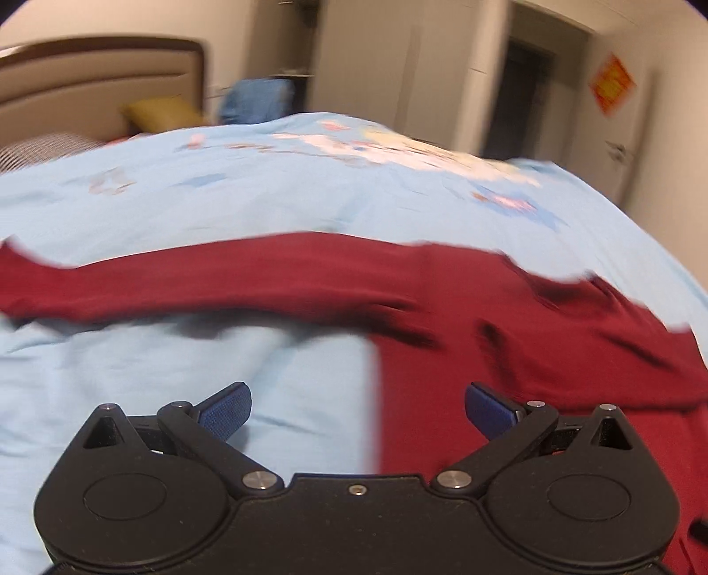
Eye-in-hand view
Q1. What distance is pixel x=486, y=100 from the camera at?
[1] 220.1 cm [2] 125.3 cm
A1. 1

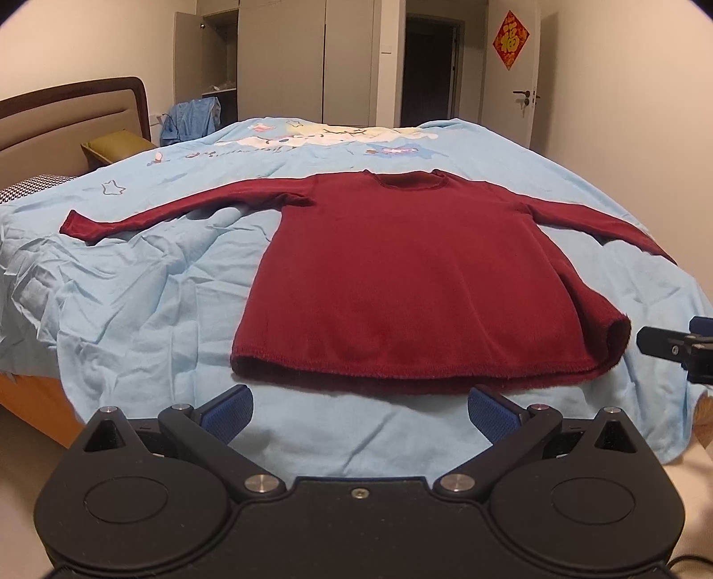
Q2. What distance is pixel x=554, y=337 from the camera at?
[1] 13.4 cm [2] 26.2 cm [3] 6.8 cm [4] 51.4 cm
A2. 2

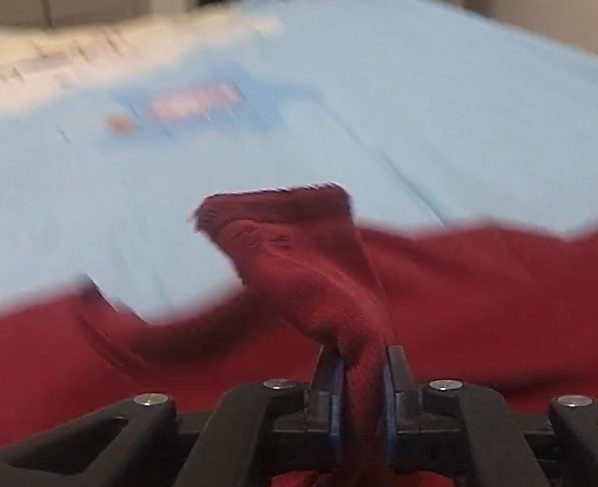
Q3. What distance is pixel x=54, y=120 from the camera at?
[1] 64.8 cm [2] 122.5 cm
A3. 1

